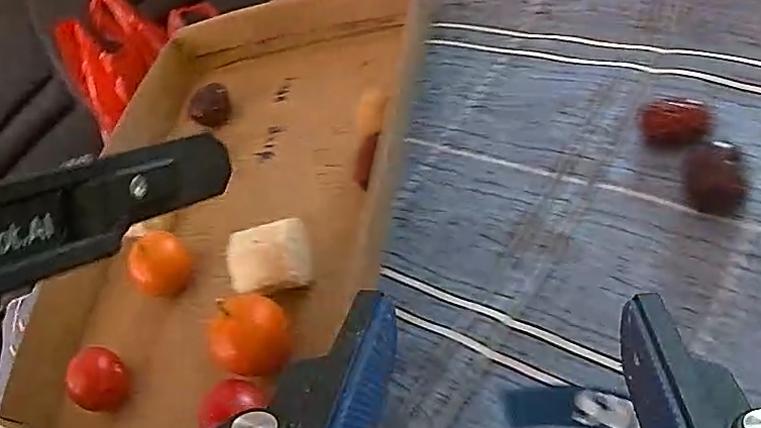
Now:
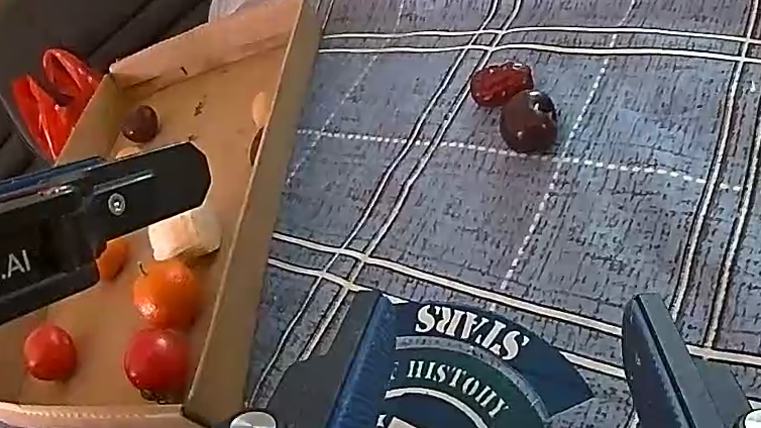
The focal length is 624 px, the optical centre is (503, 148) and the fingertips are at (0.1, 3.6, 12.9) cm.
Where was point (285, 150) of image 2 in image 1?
[398, 167]
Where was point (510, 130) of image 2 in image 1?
[693, 183]
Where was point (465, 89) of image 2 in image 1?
[629, 119]
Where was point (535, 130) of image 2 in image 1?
[723, 188]
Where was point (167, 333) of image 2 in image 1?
[249, 383]
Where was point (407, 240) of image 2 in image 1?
[562, 305]
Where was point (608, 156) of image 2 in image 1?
out of view
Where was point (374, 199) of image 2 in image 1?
[516, 244]
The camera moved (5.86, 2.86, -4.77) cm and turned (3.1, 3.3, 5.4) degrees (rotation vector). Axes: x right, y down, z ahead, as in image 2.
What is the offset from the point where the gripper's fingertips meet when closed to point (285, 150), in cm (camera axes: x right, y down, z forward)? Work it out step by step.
In image 1: (398, 167)
Lens distortion: too large to triangulate
Depth by eye ≈ 33.7 cm
Right of the camera ≈ -12.3 cm
Down from the camera ≈ 0.2 cm
Offset = (right, down, depth) - fingertips = (-12.3, 0.2, 33.7) - (0.1, 3.6, 12.9) = (-12.4, -3.4, 20.8) cm
If I closed now, would that point be between the fingertips? no
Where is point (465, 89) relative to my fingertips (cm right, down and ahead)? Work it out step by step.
In image 1: (629, 119)
Lens distortion: small
Without the rotation = (629, 119) rotated by (-3.1, -3.3, -5.4) degrees = (590, 143)
Parallax in x = 590 - 465 = 125 px
Pixels from centre = 590 - 503 = 87 px
Depth = (focal length × move right - pixels from centre × move ahead) / parallax = (624 × 5.86 - 87 × (-4.77)) / 125 = (3656.64 - (-414.99)) / 125 = 4071.63 / 125 = 32.6 cm
Right of the camera = (x - centre x) × depth / focal length = (465 - 503) × 32.6 / 624 = -2.0 cm
Down from the camera = (y - centre y) × depth / focal length = (89 - 148) × 32.6 / 624 = -3.1 cm
Offset = (right, down, depth) - fingertips = (-2.0, -3.1, 32.6) - (0.1, 3.6, 12.9) = (-2.1, -6.7, 19.7) cm
If I closed now, would that point be between the fingertips? no
